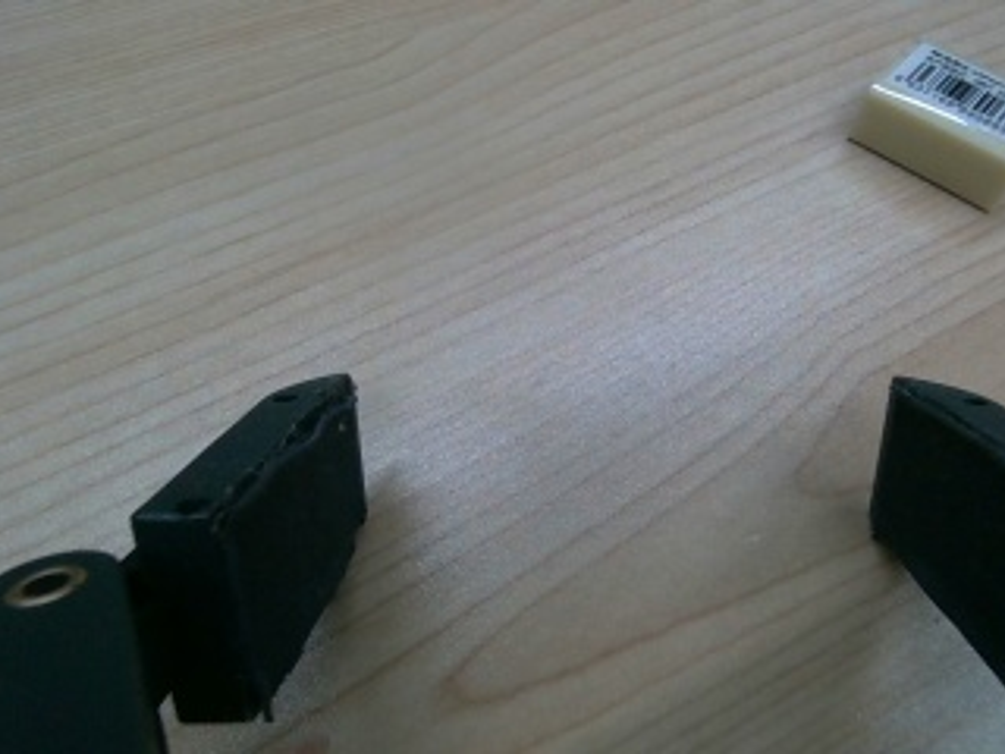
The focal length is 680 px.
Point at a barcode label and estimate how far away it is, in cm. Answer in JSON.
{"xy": [943, 80], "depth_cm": 13.1}
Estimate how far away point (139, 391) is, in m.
0.114
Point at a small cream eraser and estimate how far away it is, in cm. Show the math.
Pixel: (956, 124)
Opposite edges: (930, 178), (983, 71)
Size in pixels = sqrt((983 - 930)^2 + (178 - 71)^2) = 119 px
True size: about 2.2 cm
Depth = focal length * true size / size in pixels = 680 * 2.2 / 119 = 12.6 cm
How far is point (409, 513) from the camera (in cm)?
10.4
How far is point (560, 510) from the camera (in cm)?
10.4
